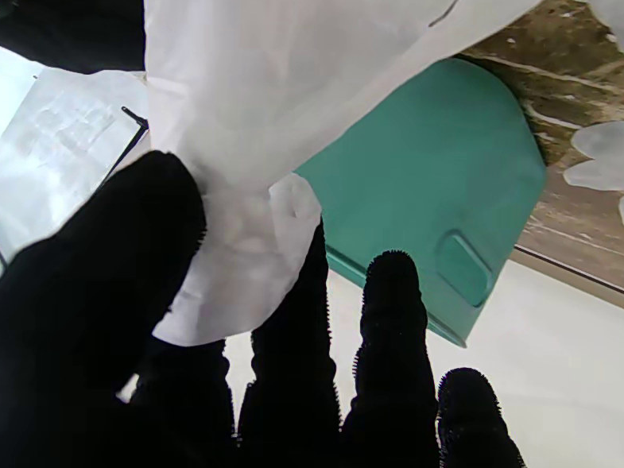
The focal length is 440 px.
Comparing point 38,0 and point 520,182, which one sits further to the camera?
point 520,182

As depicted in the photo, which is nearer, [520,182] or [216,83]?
[216,83]

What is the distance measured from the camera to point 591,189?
1.100 feet

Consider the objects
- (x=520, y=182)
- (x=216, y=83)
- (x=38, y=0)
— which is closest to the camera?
(x=216, y=83)

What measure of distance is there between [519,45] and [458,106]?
0.042 m

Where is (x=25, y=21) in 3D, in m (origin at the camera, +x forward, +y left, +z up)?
(0.198, 0.139, 0.103)

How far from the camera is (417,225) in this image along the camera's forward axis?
0.820 ft

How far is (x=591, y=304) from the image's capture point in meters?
0.553

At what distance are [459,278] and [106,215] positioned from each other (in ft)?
0.820

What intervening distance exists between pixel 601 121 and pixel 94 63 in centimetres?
28.4

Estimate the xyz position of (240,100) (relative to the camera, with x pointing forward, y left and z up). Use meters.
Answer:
(0.101, 0.017, 0.031)

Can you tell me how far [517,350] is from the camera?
564 millimetres

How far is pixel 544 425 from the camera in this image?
0.516 meters

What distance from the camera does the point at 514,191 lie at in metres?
0.307

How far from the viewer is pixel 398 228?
24.6 cm

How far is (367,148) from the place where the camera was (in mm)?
269

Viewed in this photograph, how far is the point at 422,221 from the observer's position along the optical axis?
0.824 feet

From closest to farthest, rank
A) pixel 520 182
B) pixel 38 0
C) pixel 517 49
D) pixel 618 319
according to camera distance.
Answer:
1. pixel 38 0
2. pixel 517 49
3. pixel 520 182
4. pixel 618 319

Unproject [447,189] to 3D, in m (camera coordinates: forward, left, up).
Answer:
(0.258, -0.076, 0.025)

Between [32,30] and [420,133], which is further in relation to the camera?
[420,133]

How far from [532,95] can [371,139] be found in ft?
0.326

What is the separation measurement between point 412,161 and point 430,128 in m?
0.023

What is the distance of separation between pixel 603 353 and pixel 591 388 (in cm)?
4.2
